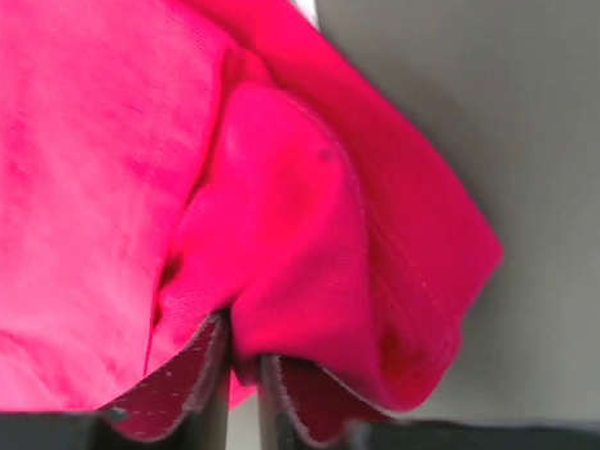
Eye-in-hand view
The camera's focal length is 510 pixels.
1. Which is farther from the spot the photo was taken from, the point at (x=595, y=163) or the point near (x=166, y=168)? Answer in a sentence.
Between the point at (x=595, y=163) and the point near (x=166, y=168), the one lying at greater depth is the point near (x=166, y=168).
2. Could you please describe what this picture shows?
A close-up of bright pinkish-red fabric, folded and bunched near the dark gripper fingers at the bottom edge, lying over a plain grey surface.
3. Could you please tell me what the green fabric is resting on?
The fabric is actually pinkish-red, not green, and it is on a plain grey surface.
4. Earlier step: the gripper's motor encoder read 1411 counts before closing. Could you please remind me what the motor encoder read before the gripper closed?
1411 counts
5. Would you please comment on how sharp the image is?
The image is rather soft and blurry, especially toward the edges.
